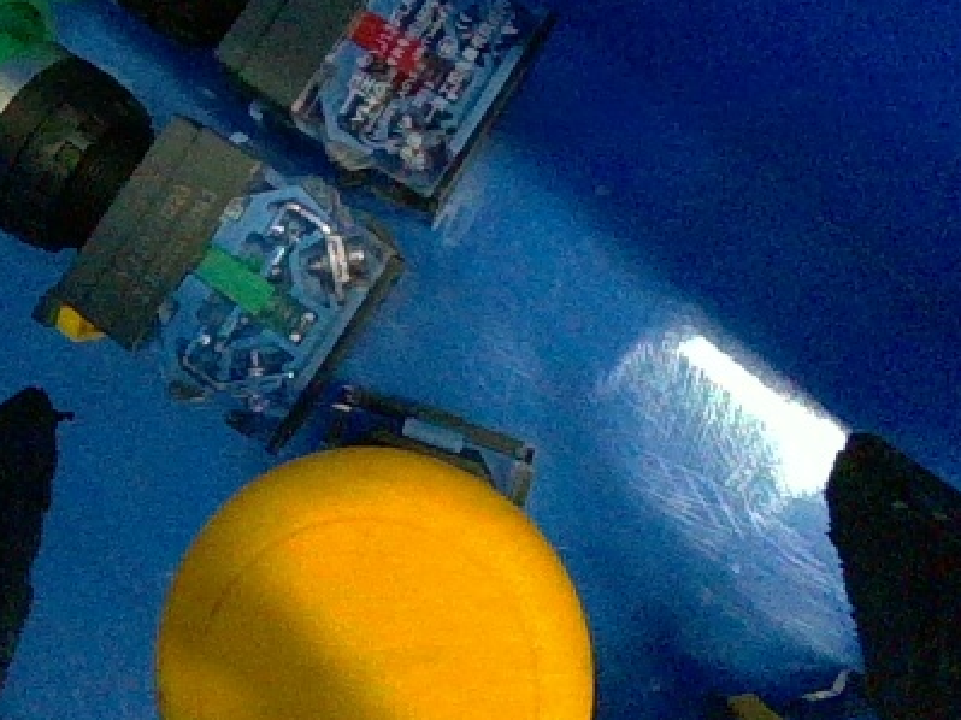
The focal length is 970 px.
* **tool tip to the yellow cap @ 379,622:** 2.6 centimetres
